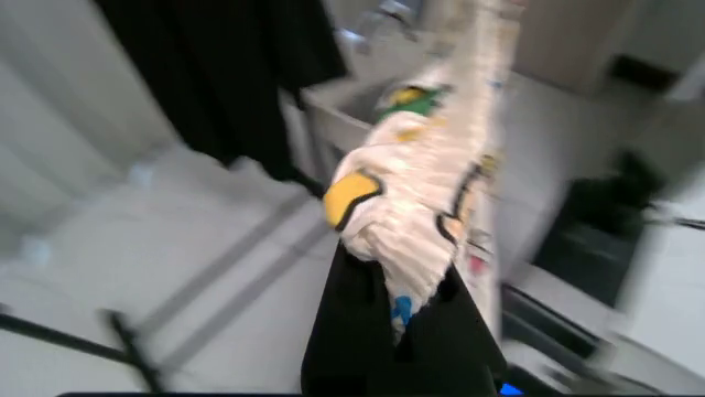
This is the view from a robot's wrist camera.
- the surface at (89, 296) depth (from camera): 111.3 cm
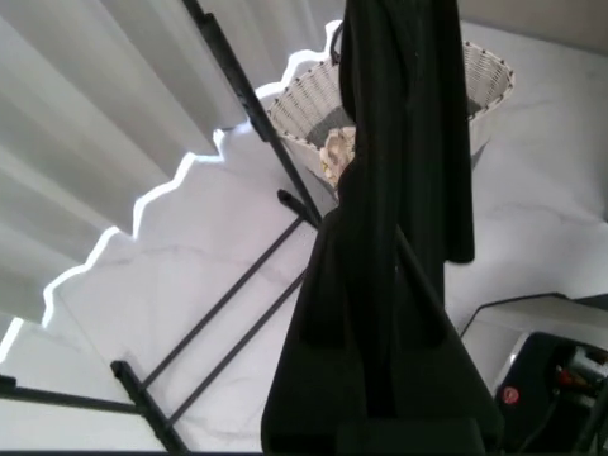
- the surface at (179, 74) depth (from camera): 138.0 cm
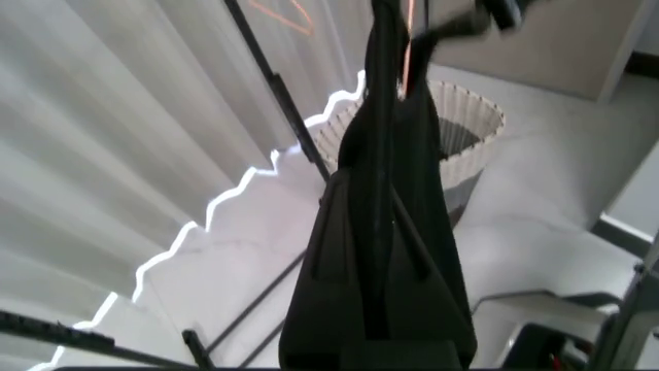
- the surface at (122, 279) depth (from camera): 149.9 cm
